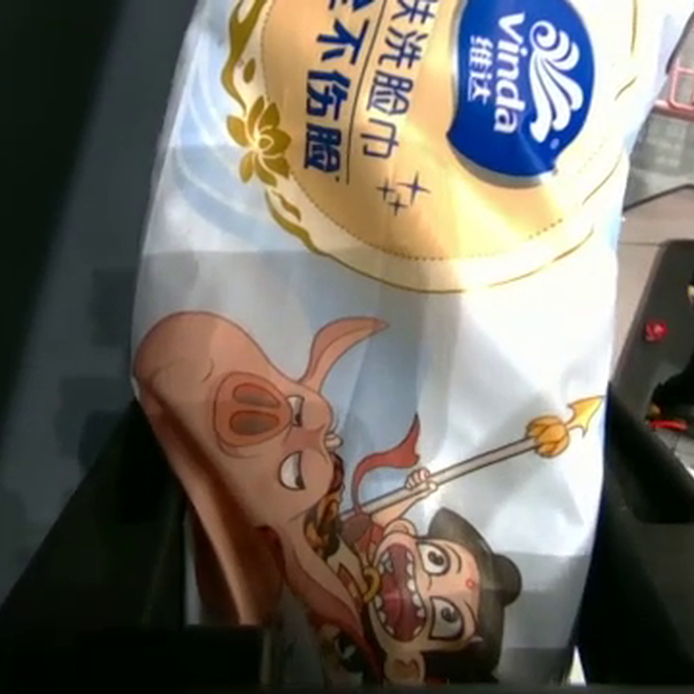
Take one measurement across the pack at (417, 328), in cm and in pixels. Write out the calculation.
Real size ≈ 6.9 cm
Edges: (140, 277), (610, 364)
Size in the image = √((610 - 140)² + (364 - 277)²) = 478 px
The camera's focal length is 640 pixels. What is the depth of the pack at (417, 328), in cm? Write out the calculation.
Distance from the camera = focal length × real size / size in the image = 640 × 6.9 / 478 = 9.2 cm
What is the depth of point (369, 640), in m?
0.086
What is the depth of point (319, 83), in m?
0.087
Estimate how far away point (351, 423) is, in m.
0.088
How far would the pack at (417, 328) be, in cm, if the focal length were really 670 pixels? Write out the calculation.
Distance from the camera = focal length × real size / size in the image = 670 × 6.9 / 478 = 9.7 cm
